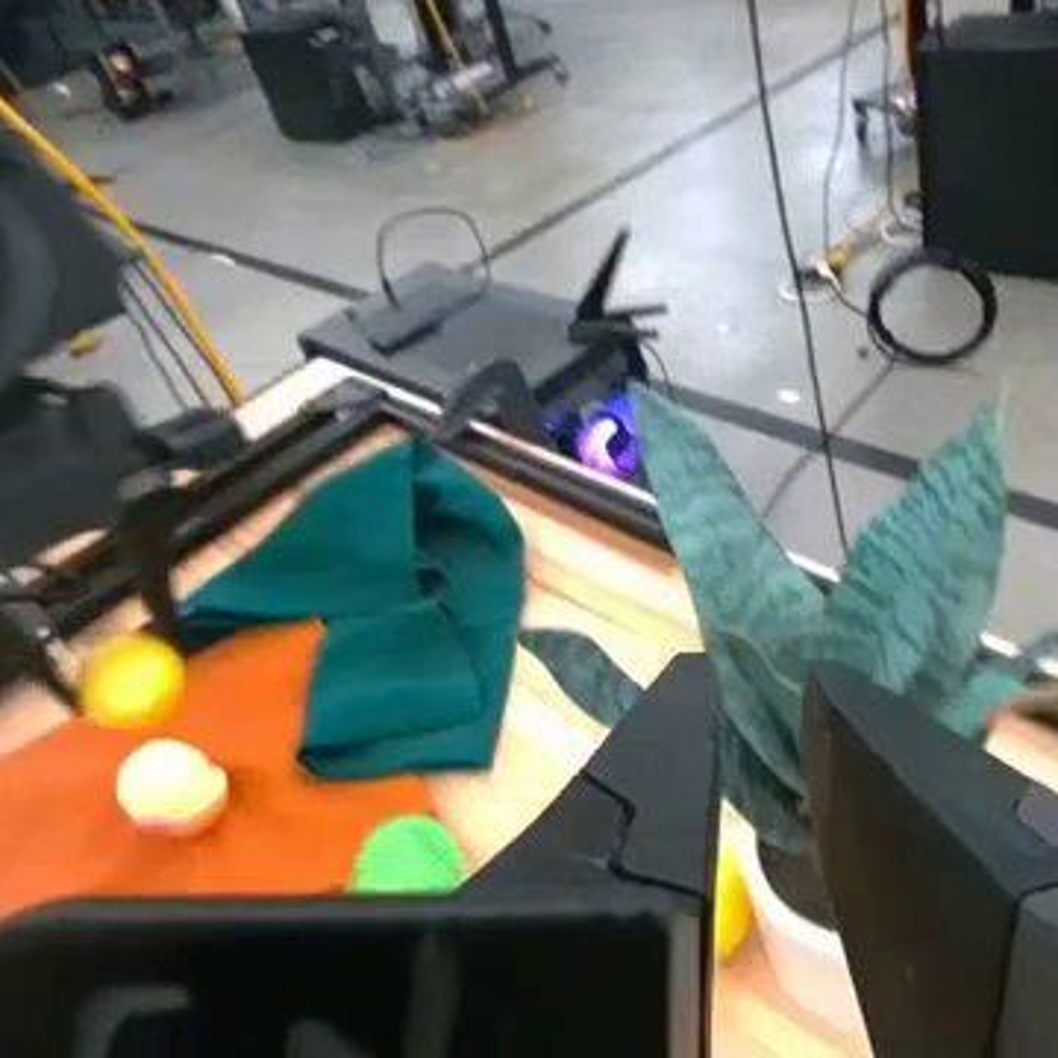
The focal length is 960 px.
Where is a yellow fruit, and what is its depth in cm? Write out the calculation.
Location: (133, 686)
Endpoints: (132, 636), (132, 727)
Size in pixels = 727 - 636 = 91 px
True size ≈ 4.0 cm
Depth = focal length * true size / size in pixels = 960 * 4.0 / 91 = 42.2 cm
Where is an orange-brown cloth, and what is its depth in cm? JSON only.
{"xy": [54, 841], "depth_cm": 52.9}
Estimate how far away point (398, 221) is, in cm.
376.0
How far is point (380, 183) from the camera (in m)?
4.232
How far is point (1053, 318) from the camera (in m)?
2.251
